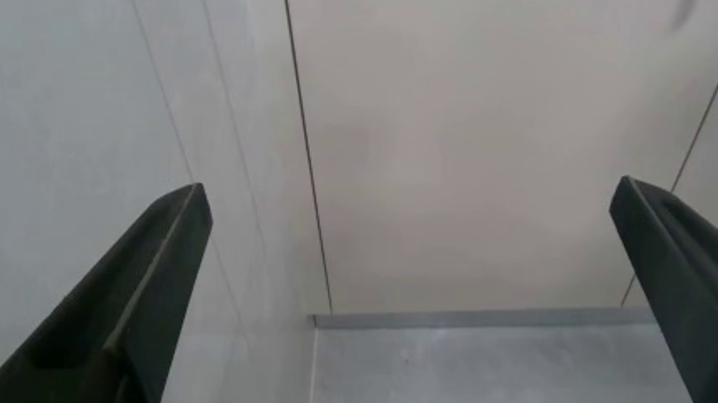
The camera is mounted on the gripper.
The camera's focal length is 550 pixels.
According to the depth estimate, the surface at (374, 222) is 24.6 in from the camera.
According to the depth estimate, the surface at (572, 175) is 23.0 in from the camera.
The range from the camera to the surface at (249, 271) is 16.9 in.
